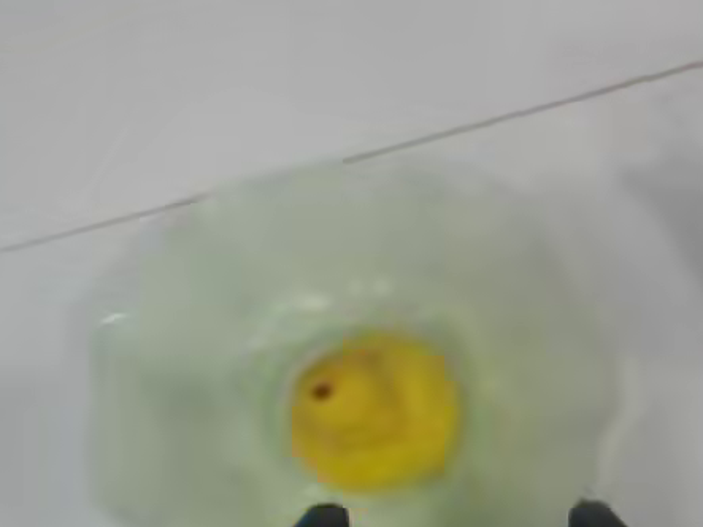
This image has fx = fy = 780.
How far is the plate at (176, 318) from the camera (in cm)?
31.8
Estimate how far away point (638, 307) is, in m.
0.39
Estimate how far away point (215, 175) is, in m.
0.40
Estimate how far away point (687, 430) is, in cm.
37.3
